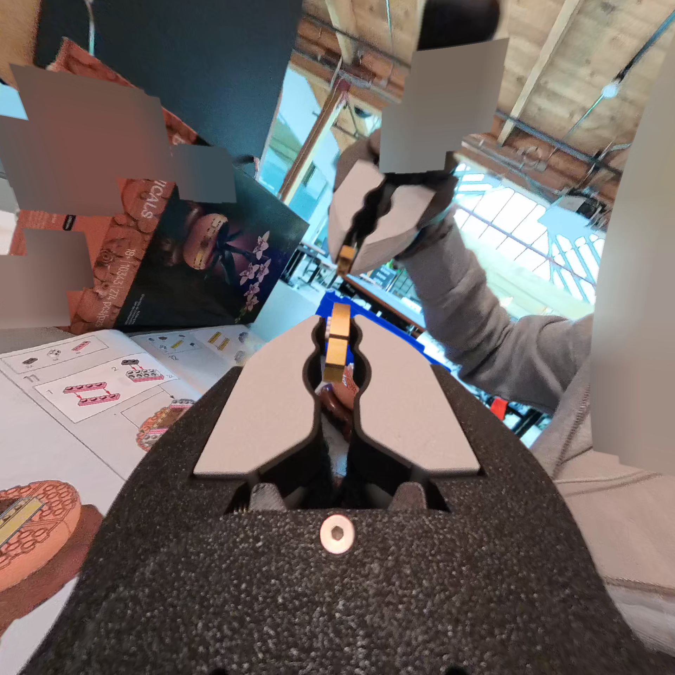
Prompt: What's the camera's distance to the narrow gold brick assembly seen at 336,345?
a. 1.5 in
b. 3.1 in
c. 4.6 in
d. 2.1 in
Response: c.

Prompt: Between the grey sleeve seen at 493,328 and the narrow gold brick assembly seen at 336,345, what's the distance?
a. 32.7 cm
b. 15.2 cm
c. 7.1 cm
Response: a.

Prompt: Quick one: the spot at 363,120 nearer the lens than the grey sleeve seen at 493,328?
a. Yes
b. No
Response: b.

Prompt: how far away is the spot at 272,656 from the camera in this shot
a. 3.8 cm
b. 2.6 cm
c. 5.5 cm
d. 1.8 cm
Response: a.

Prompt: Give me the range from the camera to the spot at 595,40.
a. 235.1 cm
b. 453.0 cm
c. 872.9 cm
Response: a.

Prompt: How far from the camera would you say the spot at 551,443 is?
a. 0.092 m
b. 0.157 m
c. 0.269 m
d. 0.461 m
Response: c.

